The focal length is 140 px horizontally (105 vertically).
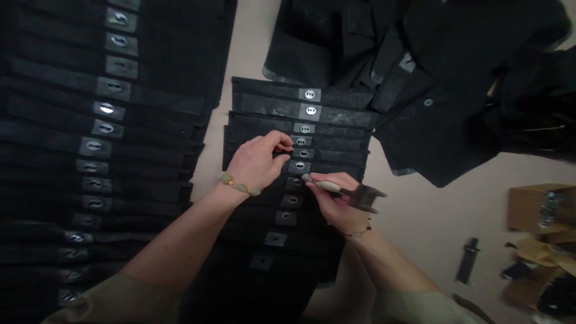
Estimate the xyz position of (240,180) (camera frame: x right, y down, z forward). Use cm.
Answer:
(-5.3, 3.1, 18.4)

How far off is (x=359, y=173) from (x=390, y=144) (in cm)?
10.0

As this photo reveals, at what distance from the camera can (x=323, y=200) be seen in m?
0.211

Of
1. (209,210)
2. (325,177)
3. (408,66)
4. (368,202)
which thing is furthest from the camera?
(408,66)

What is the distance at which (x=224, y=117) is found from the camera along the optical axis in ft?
0.786

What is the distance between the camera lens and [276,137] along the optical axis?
0.198 metres

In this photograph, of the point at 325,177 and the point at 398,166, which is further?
the point at 398,166

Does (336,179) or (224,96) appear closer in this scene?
(336,179)

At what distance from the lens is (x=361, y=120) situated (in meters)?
0.274

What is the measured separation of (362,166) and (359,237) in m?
0.164

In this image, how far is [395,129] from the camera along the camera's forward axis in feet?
0.933

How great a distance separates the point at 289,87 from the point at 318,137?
0.126 meters

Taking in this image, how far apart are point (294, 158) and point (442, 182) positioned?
344mm

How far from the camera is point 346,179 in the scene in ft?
0.656

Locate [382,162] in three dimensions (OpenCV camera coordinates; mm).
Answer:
(207, -1, 293)

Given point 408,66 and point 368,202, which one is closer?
point 368,202

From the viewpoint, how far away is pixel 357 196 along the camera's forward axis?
0.142 metres

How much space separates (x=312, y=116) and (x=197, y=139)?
0.204m

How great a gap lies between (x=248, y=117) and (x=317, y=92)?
0.446 feet

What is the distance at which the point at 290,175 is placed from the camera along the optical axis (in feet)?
0.865

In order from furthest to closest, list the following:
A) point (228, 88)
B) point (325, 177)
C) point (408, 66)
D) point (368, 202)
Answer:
point (408, 66)
point (228, 88)
point (325, 177)
point (368, 202)

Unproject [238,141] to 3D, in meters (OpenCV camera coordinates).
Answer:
(-0.072, -0.048, 0.241)

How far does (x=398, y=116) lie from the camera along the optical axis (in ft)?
0.924
